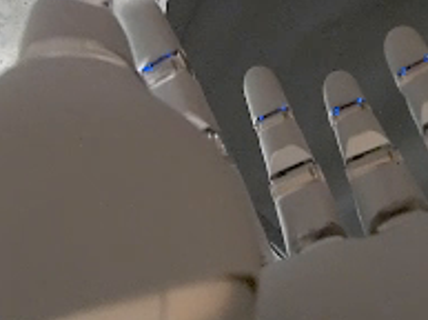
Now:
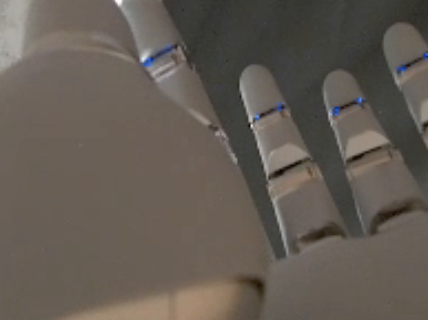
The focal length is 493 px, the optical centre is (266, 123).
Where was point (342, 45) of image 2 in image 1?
out of view
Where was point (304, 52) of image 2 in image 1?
out of view
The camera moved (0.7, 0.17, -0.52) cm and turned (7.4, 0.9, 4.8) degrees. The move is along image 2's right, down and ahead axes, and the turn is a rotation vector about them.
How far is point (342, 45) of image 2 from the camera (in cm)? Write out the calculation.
Match in image 1: out of view, so can't triangulate
Depth: about 63.5 cm
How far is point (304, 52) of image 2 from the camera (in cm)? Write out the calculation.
Match in image 1: out of view, so can't triangulate
Depth: about 67.6 cm
